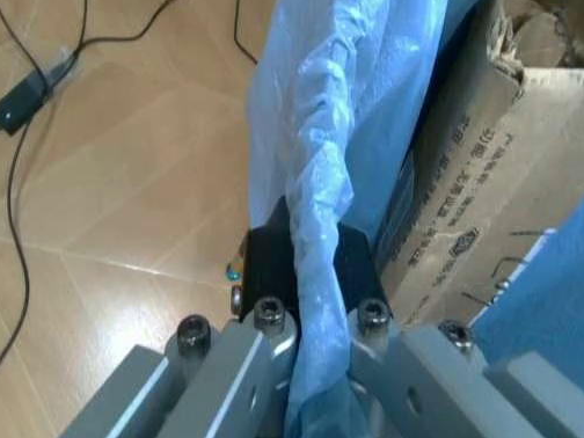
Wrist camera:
**What is the distance between the camera and the spot at pixel x=51, y=371, in millimeters? Just the number.**
714

**depth from camera for the spot at pixel x=102, y=220
Give it in millimeters. Just the number.**
822

**Say the depth of the spot at pixel x=48, y=247. Give it in millimeters. Just the number.**
773

**What is the Euclidean distance between the spot at pixel x=165, y=134 and the spot at pixel x=48, y=247, in millimeters? Just the number.**
326

**Depth-wise, the spot at pixel x=28, y=313 or the spot at pixel x=9, y=79: which comes first?**
spot at pixel x=28, y=313

